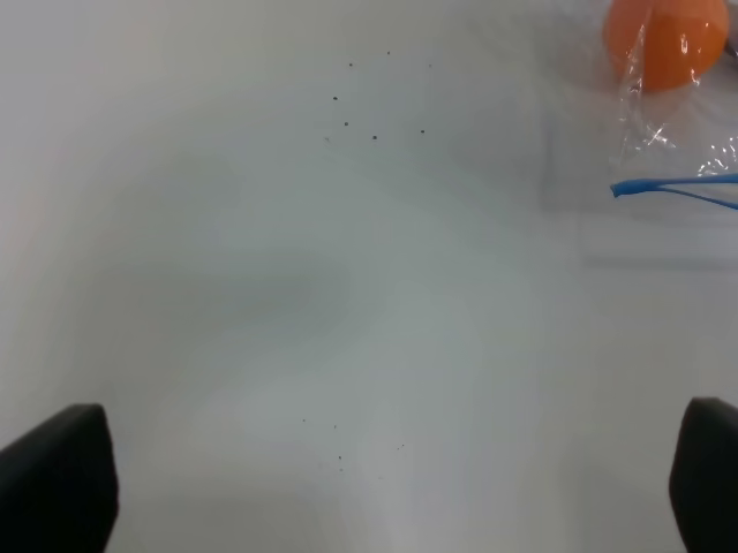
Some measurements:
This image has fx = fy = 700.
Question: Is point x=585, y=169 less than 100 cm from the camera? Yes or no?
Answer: Yes.

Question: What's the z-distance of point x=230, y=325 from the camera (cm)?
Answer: 40.0 cm.

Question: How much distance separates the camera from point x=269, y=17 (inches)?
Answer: 21.3 in.

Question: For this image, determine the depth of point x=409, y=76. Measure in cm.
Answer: 50.8 cm.

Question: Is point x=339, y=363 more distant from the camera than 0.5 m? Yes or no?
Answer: No.

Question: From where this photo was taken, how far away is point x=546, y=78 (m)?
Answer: 0.507 m.

